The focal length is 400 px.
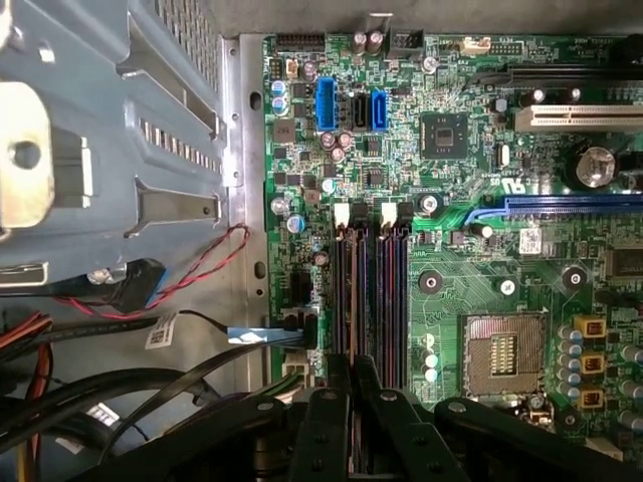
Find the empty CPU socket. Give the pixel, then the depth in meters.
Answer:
(502,351), 0.203 meters

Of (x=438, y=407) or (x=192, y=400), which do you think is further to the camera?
(x=192, y=400)

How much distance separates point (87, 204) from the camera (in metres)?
0.068

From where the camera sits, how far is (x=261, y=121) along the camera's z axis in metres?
0.197

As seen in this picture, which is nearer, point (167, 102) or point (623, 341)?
point (167, 102)

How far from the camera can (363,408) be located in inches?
4.78

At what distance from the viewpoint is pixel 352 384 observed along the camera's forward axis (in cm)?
13.6

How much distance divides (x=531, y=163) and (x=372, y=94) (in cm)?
8.8

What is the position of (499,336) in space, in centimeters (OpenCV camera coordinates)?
(9.1, 4.7, 20.3)

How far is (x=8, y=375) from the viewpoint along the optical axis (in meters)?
0.202

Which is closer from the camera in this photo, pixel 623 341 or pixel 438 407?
pixel 438 407

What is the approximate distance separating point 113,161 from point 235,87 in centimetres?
13.6

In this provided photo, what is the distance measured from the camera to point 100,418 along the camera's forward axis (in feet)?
0.622

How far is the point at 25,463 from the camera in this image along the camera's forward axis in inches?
5.89

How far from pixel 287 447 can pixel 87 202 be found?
0.076 meters

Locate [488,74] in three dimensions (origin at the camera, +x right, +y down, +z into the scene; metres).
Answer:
(0.075, -0.077, 0.177)

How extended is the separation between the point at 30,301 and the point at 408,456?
0.690ft

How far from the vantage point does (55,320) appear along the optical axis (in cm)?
19.5
